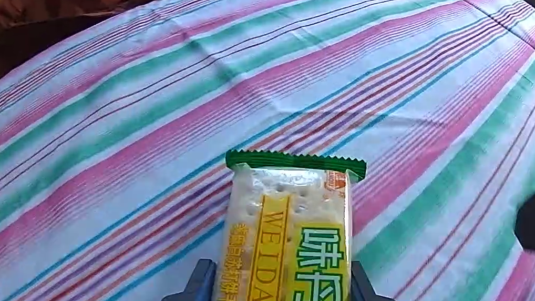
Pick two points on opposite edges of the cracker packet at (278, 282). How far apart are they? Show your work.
Real size ≈ 4.4 cm
Opposite edges: (215, 277), (349, 289)
Size in pixels = √((349 − 215)² + (289 − 277)²) = 135 px
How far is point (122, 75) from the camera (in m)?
0.19
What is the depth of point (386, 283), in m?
0.12
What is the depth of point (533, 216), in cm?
7.8
